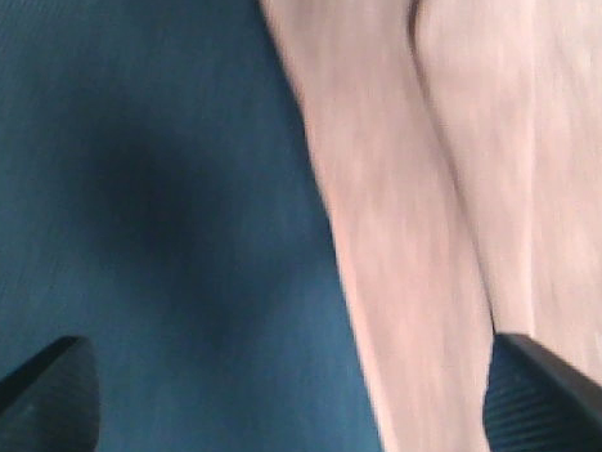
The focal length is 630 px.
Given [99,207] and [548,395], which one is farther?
[99,207]

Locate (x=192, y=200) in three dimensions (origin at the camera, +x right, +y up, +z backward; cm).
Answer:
(-3.8, 0.9, -22.3)

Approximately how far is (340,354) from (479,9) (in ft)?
0.444

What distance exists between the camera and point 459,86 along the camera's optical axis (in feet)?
0.754

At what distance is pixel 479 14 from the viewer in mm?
226

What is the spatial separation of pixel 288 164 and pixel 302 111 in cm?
1.9

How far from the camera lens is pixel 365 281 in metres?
0.238

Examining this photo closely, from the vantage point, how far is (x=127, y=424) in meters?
0.234

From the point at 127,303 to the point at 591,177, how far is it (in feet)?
0.585

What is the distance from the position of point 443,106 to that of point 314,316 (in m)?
0.090

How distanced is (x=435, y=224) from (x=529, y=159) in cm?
4.3

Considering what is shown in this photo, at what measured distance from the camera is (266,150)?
8.80 inches

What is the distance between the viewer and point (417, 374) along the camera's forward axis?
248mm

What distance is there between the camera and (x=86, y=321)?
0.738 feet

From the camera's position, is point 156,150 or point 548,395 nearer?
point 548,395

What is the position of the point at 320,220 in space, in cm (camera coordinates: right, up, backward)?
(0.7, 0.2, -23.1)

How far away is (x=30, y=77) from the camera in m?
0.208

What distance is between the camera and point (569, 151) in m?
0.240

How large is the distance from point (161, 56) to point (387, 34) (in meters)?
0.079

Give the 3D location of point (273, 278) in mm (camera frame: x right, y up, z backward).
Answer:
(-10, -19, -233)

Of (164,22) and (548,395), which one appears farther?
(164,22)
